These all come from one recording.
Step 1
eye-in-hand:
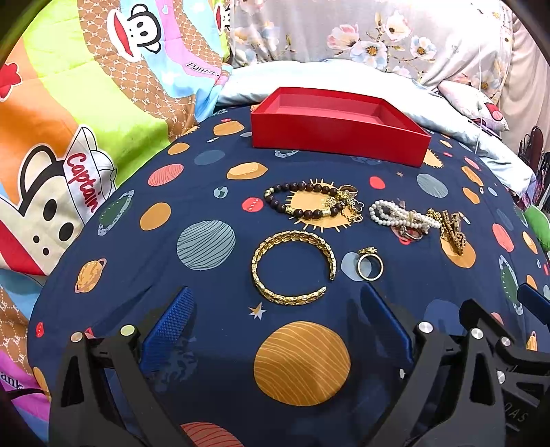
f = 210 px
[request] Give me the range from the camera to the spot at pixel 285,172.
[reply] It's roughly 22.8 cm from the lens.
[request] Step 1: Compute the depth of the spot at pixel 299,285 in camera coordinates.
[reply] 13.5 cm or so.
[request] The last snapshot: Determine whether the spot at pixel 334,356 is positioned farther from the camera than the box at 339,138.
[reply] No.
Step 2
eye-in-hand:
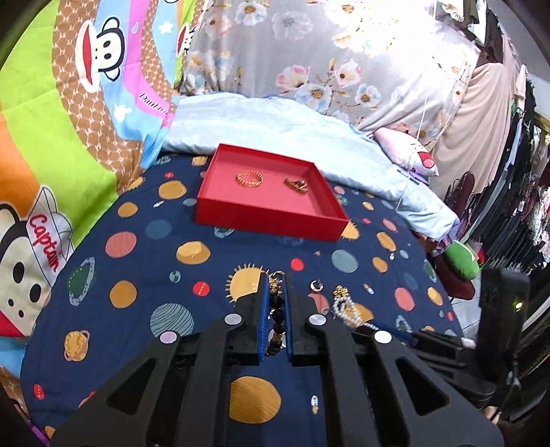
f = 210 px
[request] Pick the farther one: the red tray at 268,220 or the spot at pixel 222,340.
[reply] The red tray at 268,220 sits farther back.
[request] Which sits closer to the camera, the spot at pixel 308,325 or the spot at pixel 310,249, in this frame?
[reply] That's the spot at pixel 308,325.
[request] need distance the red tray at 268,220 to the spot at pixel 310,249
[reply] Looks like 8.1 cm.
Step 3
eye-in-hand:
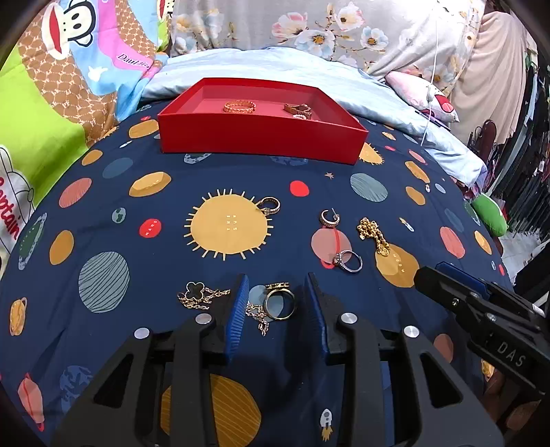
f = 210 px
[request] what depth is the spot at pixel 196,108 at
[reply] Around 31.9 cm.
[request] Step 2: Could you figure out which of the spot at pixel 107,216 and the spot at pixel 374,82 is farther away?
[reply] The spot at pixel 374,82, I'd say.
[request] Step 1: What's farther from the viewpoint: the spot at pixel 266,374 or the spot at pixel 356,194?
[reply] It's the spot at pixel 356,194.
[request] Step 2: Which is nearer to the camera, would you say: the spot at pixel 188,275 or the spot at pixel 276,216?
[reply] That would be the spot at pixel 188,275.
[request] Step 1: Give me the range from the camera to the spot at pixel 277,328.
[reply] Estimated at 11.4 cm.
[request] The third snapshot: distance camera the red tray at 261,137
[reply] Looks like 21.4 cm.
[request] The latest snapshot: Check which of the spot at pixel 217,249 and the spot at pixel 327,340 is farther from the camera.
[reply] The spot at pixel 217,249 is farther.
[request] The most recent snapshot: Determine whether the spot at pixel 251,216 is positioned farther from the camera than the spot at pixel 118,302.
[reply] Yes.
